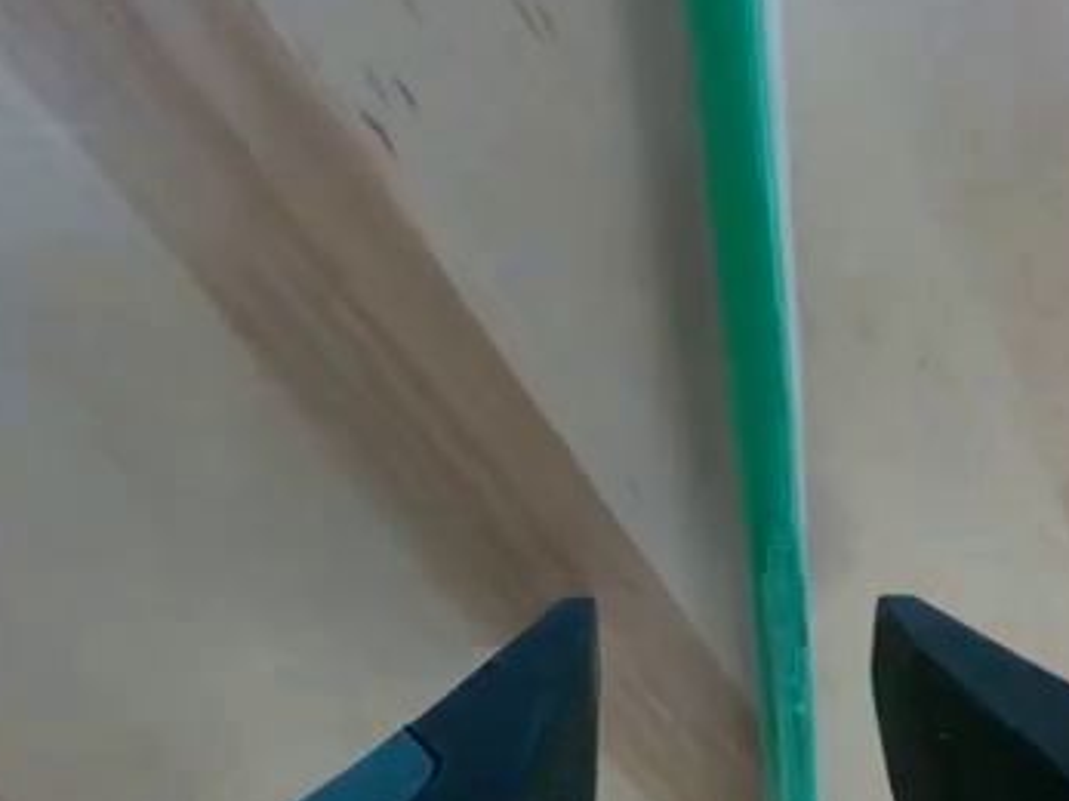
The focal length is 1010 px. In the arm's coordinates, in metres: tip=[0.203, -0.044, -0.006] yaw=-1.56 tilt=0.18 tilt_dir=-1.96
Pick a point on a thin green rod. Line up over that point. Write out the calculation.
Thin green rod: pixel (756, 460)
Spot straight below the gripper: (741, 608)
Error right in the picture ~ 0.001 m
Error up in the picture ~ 0.019 m
Picture right, in the arm's axes = (cos(yaw), sin(yaw)) = (cos(-1.56), sin(-1.56)) = (0.011, -1.000)
Picture up, in the arm's axes = (-sin(yaw), cos(yaw)) = (1.000, 0.011)
Move = error right * picture right + error up * picture up = 0.001 * (0.011, -1.000) + 0.019 * (1.000, 0.011) = (0.019, -0.001) m
Goal = tip + move = (0.203, -0.044) + (0.019, -0.001) = (0.222, -0.045) m
Length of the move = sqrt(0.019**2 + (-0.001)**2) = 0.019 m
Lined up before moving (within 0.02 m)? 0.019 < 0.02, so yes
